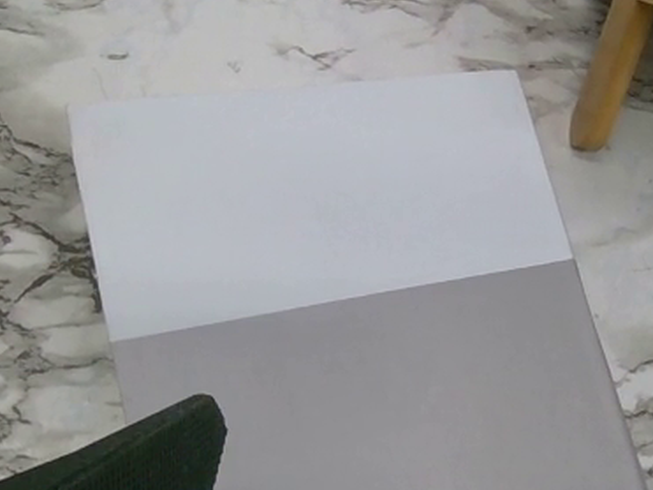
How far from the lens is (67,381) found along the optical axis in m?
0.297

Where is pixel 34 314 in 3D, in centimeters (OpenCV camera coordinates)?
(-10.4, 2.6, 30.4)

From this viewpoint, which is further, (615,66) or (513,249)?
(615,66)

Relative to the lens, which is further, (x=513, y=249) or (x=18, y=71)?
(x=18, y=71)

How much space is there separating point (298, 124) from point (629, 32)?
15.2 cm

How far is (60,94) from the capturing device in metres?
0.338

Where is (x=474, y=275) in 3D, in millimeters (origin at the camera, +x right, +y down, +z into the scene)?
(57, 12, 289)

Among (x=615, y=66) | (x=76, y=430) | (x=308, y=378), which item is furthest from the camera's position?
(x=615, y=66)

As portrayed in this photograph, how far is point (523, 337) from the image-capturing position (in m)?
0.282

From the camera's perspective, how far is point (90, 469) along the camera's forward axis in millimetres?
107

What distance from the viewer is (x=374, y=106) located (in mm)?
310

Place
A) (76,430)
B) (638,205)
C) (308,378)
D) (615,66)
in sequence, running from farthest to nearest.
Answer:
1. (638,205)
2. (615,66)
3. (76,430)
4. (308,378)

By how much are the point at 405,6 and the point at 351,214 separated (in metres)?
0.139

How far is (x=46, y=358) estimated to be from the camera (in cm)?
29.9

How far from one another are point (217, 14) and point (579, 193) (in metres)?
0.182

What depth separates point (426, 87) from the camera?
1.039 feet

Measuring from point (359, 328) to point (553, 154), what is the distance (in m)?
0.148

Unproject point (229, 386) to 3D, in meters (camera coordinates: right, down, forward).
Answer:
(-0.031, 0.048, 0.263)

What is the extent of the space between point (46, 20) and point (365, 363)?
0.198m

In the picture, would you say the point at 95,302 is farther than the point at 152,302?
Yes

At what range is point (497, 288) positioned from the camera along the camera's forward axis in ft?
0.945

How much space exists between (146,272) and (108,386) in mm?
55

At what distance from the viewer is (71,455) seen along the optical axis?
0.112 metres
